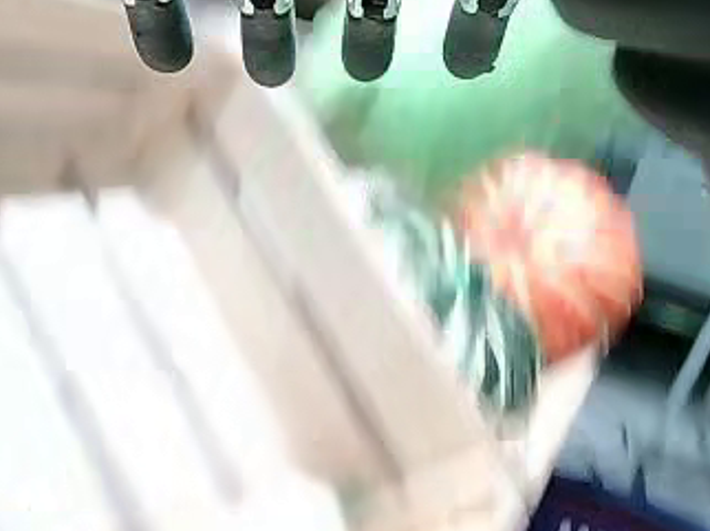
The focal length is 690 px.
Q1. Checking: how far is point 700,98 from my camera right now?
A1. 7 cm

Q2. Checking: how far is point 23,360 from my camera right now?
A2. 37 cm

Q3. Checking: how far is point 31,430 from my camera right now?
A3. 36 cm

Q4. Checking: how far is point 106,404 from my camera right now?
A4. 40 cm

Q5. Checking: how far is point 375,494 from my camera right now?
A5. 46 cm

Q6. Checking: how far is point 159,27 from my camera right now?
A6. 15 cm

